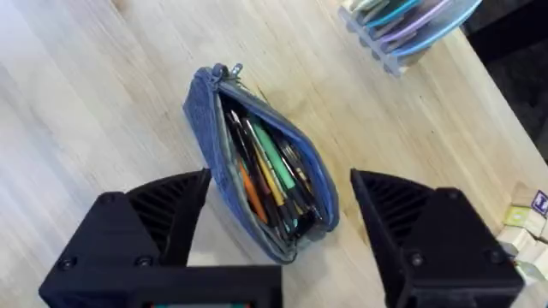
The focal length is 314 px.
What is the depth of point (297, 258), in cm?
39.8
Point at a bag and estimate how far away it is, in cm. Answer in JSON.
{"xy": [214, 128], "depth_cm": 31.7}
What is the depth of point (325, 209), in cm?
34.6
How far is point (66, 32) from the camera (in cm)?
36.5
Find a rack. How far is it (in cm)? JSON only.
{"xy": [379, 52], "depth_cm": 43.7}
